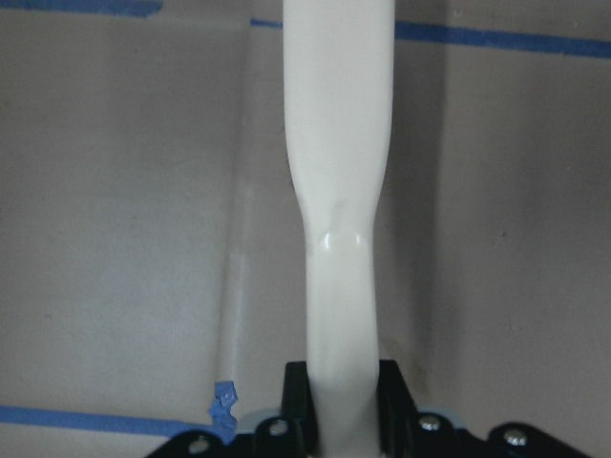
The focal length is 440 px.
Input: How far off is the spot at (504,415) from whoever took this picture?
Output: About 26.1 cm.
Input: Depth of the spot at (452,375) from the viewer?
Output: About 26.1 cm.
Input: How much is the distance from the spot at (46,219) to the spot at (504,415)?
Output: About 29.4 cm.
